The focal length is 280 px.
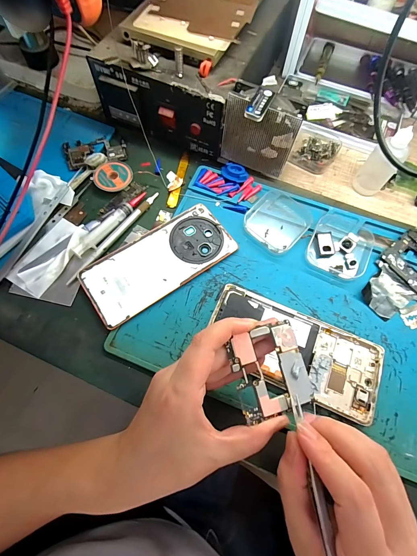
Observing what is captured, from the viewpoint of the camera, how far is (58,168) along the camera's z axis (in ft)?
1.096

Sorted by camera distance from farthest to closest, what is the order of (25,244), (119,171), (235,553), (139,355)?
1. (235,553)
2. (119,171)
3. (25,244)
4. (139,355)

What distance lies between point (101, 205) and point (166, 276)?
123 millimetres

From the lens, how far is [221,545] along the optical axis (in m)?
0.369

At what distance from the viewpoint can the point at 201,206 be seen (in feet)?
1.066

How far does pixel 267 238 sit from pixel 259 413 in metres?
0.184

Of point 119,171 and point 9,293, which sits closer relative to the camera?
point 9,293

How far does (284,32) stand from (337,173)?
0.659 ft

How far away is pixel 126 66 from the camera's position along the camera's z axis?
29.0 centimetres

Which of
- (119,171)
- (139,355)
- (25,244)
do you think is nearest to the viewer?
(139,355)

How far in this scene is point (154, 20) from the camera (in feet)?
0.962

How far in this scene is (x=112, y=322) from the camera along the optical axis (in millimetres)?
270

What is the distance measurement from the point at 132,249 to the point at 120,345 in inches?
4.01

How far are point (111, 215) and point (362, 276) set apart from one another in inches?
11.14

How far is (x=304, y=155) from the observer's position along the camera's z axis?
357mm

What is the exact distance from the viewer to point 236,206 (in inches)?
12.88

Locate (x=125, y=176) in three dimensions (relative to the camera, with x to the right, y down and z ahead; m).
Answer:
(-0.099, -0.122, 0.333)

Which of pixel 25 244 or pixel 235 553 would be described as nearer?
pixel 25 244

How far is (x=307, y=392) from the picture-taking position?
0.692 feet

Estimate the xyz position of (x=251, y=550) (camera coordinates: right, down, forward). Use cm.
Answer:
(5.8, 36.8, 37.4)

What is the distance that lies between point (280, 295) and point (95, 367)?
0.637 ft

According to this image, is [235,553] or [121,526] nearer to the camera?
[121,526]

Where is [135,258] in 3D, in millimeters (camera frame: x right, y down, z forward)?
(-78, -21, 298)
